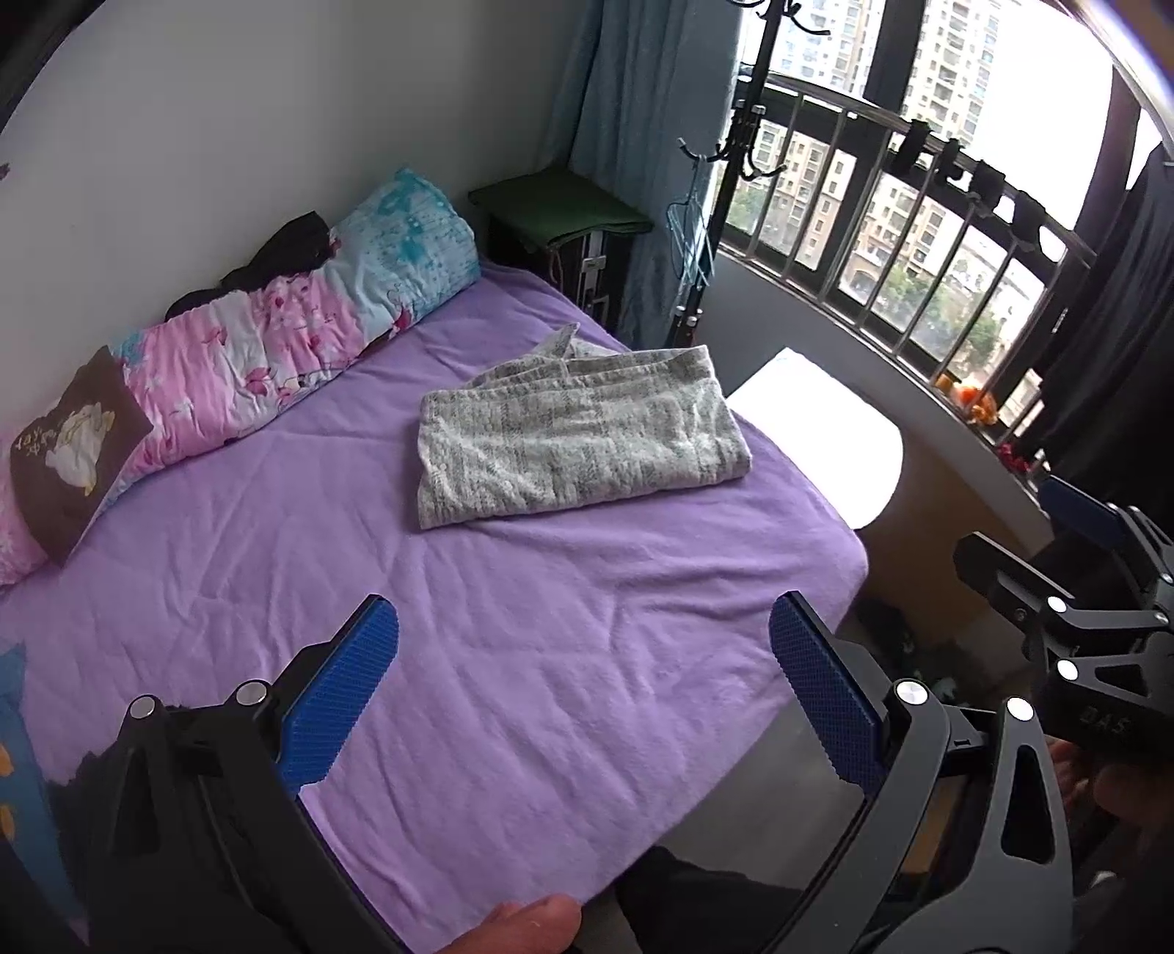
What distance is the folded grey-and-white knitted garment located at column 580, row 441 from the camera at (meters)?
about 0.768 meters
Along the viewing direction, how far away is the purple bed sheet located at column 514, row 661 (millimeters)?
about 586 millimeters
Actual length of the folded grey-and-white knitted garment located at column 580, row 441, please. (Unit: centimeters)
about 56.0 centimeters
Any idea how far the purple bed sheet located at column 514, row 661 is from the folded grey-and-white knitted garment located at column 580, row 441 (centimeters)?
about 37.3 centimeters
